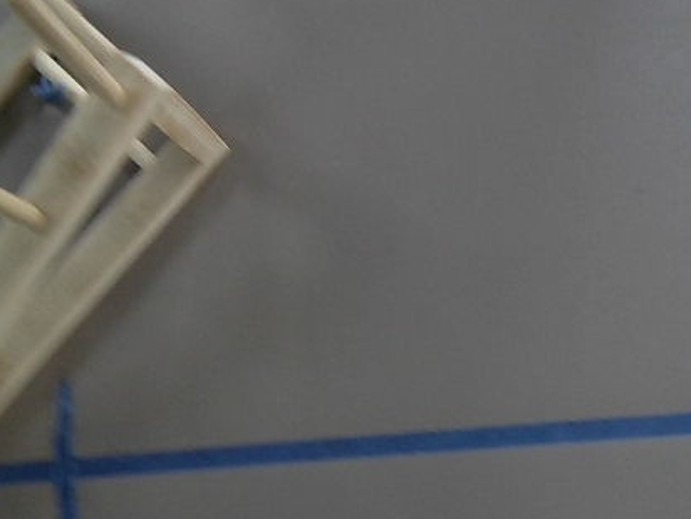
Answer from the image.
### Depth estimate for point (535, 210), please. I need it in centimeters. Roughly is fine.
approximately 36cm

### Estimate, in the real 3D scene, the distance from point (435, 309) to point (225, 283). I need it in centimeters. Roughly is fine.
approximately 10cm

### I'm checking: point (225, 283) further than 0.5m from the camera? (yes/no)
no

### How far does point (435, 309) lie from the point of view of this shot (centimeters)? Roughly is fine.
approximately 36cm

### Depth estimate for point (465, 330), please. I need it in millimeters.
approximately 357mm

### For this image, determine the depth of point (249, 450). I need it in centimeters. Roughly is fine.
approximately 36cm

